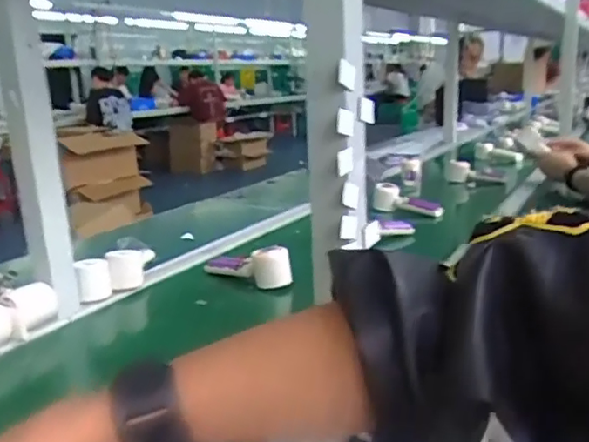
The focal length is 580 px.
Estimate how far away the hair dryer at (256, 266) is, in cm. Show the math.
Opposite edges: (204, 271), (289, 254)
Actual size ~ 13.9 cm
Apparent size = sqrt((289 - 204)**2 + (271 - 254)**2) = 87 px
Depth = focal length * actual size / apparent size = 580 * 13.9 / 87 = 92.7 cm
